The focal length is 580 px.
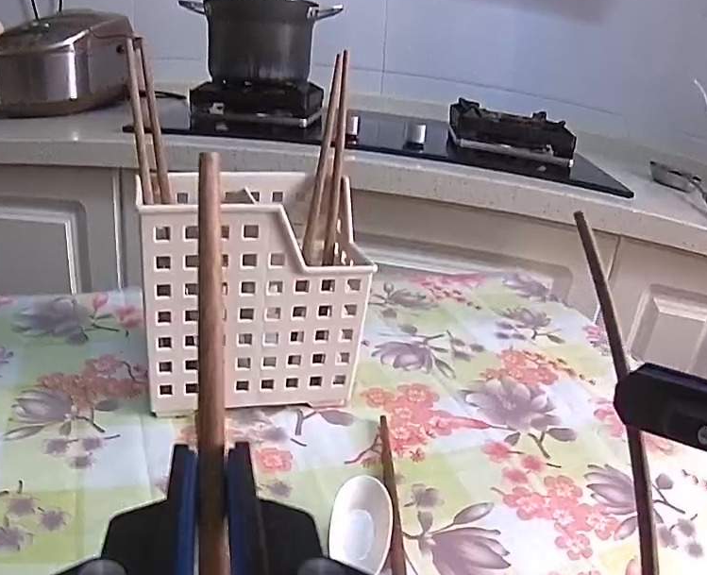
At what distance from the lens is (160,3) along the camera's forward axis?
122.4 centimetres

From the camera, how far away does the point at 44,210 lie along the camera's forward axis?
84.1cm

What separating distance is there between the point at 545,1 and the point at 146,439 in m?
1.251

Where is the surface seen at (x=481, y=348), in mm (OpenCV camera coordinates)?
(118, 54, 521)

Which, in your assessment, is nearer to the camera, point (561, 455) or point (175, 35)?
point (561, 455)

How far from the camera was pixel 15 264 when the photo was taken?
35.01 inches

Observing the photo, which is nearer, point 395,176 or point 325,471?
point 325,471

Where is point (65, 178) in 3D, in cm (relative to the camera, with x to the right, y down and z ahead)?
(-43.9, -17.6, 81.5)

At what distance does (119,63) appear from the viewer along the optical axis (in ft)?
3.552

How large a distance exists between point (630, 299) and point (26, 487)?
2.670 feet

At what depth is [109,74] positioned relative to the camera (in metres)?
1.072

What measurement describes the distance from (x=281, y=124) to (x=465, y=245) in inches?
14.70

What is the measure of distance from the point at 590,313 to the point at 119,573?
2.799 feet

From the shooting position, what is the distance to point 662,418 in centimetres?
16.7

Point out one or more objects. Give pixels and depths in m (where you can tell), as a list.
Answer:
- pot (260,35): 0.913 m
- rice cooker (60,61): 0.948 m
- white perforated basket (251,301): 0.350 m
- loose chopstick (394,511)

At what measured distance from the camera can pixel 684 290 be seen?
798 millimetres

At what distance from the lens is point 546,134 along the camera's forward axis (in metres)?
0.945

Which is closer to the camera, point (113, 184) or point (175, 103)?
point (113, 184)
